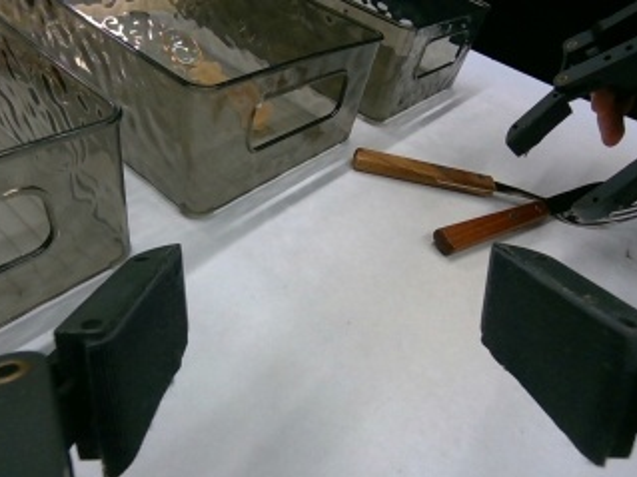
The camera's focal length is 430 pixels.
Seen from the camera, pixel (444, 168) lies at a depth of 30.3 cm.
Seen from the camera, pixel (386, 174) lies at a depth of 29.8 cm.
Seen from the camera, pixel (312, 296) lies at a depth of 21.4 cm.
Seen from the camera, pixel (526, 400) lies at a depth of 19.8 cm.
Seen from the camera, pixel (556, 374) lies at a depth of 8.2 cm.
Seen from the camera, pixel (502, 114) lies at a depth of 41.7 cm.
